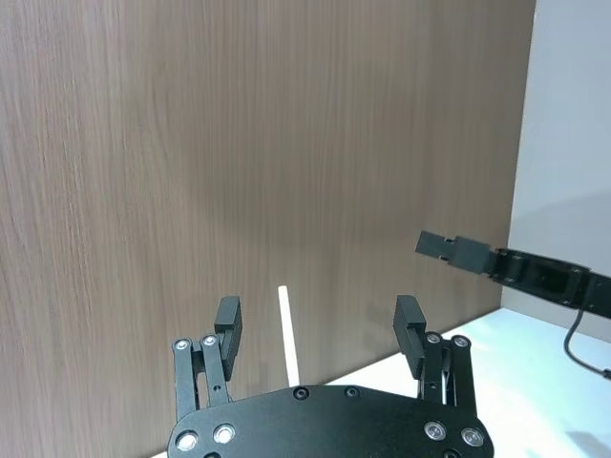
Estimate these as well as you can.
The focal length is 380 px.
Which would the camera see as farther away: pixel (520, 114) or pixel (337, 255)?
Pixel (520, 114)
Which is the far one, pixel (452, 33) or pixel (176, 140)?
Pixel (452, 33)
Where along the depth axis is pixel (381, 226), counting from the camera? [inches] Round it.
20 inches
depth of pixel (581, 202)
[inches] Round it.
24 inches
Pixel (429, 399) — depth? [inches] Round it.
5 inches
